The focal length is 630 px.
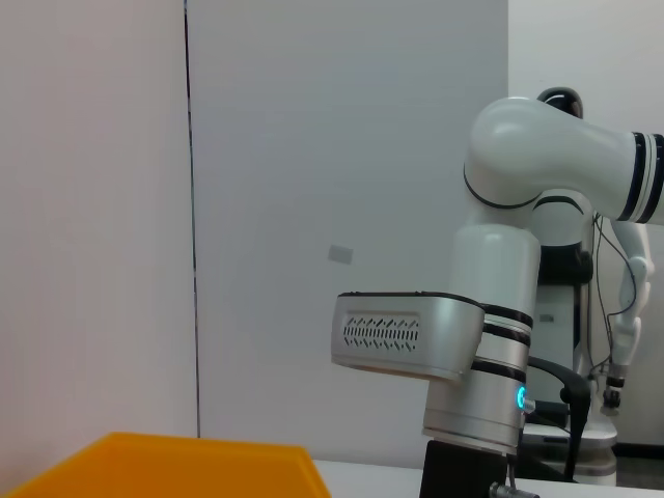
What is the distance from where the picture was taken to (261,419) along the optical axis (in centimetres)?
84.9

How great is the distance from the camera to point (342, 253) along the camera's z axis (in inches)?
31.84

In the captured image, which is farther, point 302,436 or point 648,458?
point 648,458

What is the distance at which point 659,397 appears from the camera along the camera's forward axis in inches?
107.26

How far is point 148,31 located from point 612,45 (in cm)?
235.5

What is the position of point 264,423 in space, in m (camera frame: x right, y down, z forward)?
(-0.082, 0.230, 0.849)

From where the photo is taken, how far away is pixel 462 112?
765 millimetres

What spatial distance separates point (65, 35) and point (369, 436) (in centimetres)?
57.7

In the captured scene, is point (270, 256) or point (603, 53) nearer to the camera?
point (270, 256)

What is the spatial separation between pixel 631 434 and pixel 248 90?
8.599 feet

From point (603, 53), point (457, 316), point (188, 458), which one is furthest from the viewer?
point (603, 53)

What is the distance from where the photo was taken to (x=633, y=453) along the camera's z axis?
2.798m

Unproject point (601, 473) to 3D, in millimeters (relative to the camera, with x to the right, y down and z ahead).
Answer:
(1006, 809, 2328)

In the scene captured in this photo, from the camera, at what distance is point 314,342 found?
2.706ft

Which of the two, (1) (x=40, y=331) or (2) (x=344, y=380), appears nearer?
(1) (x=40, y=331)

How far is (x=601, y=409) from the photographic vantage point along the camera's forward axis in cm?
238.9

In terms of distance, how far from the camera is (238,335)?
0.847m

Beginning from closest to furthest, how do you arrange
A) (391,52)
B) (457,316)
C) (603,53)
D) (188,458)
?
(457,316), (188,458), (391,52), (603,53)

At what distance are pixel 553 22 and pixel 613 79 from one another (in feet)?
1.106

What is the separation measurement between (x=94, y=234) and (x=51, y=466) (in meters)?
0.228

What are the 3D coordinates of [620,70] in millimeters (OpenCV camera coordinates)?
(1195, -737, 2582)

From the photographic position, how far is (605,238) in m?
2.555

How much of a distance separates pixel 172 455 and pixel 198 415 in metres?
0.323
